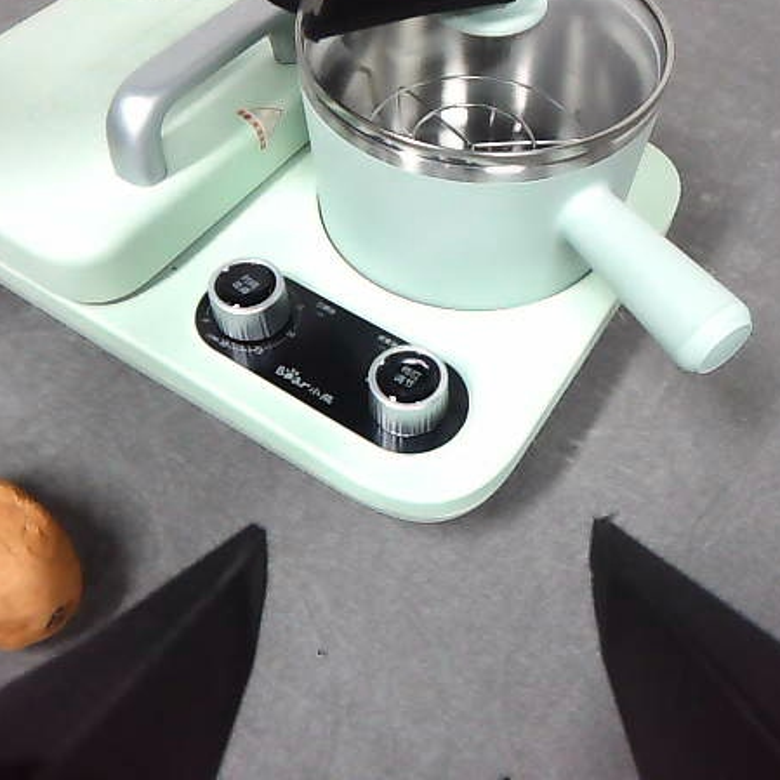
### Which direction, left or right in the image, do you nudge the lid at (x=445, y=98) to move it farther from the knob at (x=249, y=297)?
right

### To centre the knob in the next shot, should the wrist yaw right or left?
left

